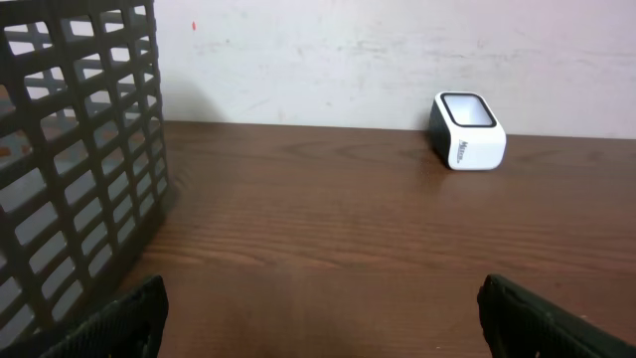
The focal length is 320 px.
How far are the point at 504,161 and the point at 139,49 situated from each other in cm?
53.4

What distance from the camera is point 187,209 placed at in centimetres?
38.8

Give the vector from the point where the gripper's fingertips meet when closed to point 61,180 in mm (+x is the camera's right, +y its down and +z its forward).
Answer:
(-154, -33, 96)

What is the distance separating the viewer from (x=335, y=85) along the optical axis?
58.0cm

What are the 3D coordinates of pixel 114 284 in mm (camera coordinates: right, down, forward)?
(-180, 93, 281)

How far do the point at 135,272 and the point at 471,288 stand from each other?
0.320m

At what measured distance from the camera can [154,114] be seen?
0.300 m

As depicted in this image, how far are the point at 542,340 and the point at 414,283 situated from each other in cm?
25.2

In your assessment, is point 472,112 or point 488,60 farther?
point 488,60

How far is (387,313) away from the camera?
0.920ft

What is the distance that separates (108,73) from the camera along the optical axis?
224 millimetres

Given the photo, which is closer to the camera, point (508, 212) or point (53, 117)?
point (53, 117)

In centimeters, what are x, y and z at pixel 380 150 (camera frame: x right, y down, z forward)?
(10.0, -4.7, 54.2)

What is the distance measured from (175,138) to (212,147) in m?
0.073

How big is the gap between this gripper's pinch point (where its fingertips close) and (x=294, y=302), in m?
0.206

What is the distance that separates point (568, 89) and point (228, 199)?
0.632m

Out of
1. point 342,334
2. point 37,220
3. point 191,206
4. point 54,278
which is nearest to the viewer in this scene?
point 37,220

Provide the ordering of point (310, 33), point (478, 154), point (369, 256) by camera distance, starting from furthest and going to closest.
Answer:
1. point (310, 33)
2. point (478, 154)
3. point (369, 256)

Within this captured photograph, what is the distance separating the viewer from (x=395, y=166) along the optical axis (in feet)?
1.633

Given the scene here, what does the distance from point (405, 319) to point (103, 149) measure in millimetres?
272

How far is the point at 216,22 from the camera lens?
52.7cm

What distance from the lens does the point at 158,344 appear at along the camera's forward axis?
0.092 metres

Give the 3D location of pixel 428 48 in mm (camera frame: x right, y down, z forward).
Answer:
(186, -223, 549)

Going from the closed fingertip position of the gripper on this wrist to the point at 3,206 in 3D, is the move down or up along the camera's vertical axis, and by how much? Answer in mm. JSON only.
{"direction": "up", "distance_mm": 20}

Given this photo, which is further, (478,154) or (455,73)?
(455,73)

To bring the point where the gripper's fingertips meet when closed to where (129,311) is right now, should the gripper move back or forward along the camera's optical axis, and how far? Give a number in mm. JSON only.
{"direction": "back", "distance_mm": 18}

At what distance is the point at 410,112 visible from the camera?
60.8cm
